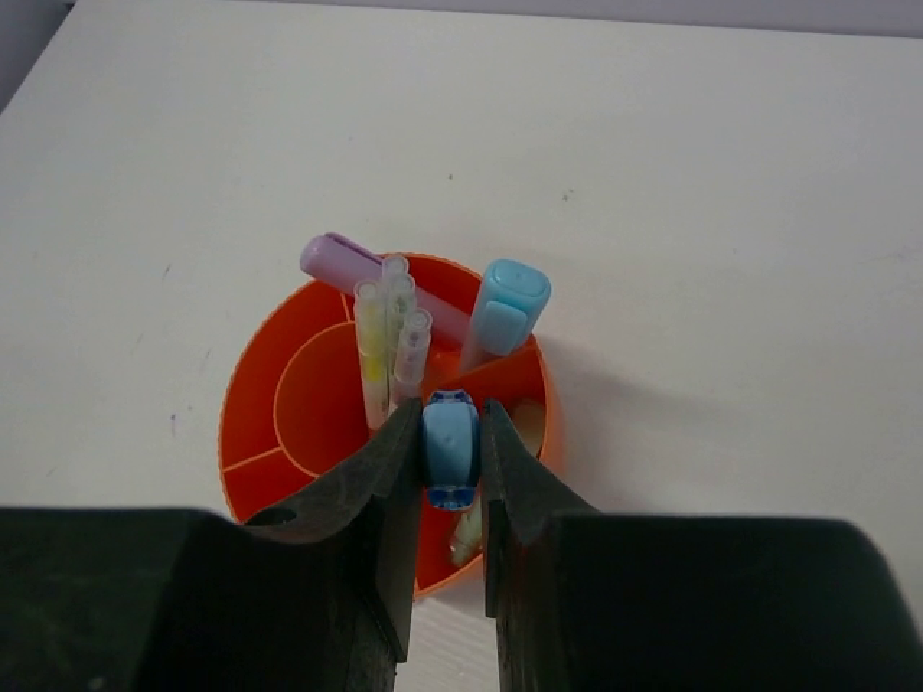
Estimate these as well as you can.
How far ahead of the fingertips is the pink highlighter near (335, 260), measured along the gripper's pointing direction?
Estimated 98 millimetres.
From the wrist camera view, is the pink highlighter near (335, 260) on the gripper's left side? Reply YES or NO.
YES.
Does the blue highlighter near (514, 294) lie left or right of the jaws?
The answer is right.
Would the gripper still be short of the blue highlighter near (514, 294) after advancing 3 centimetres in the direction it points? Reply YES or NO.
YES.
